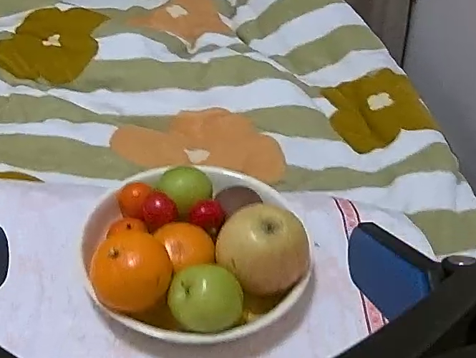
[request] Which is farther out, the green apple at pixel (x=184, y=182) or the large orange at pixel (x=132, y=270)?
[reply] The green apple.
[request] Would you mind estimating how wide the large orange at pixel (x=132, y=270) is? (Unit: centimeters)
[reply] Approximately 6.0 cm.
